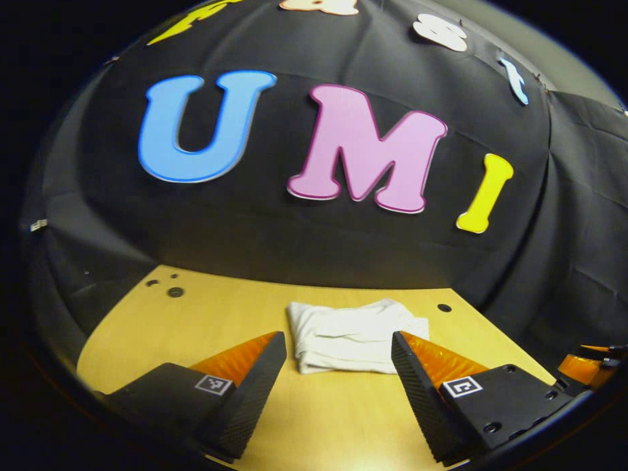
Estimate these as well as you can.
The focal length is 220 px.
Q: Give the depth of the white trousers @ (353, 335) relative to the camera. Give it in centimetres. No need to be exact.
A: Depth: 47 centimetres.
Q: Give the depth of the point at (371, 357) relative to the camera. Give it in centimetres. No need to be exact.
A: Depth: 40 centimetres.
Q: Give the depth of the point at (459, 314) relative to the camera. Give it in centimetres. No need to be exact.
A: Depth: 61 centimetres.
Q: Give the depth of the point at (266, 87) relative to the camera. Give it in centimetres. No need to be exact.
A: Depth: 35 centimetres.
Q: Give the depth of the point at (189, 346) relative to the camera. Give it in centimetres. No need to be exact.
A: Depth: 36 centimetres.
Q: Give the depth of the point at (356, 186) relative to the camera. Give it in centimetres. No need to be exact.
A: Depth: 47 centimetres.
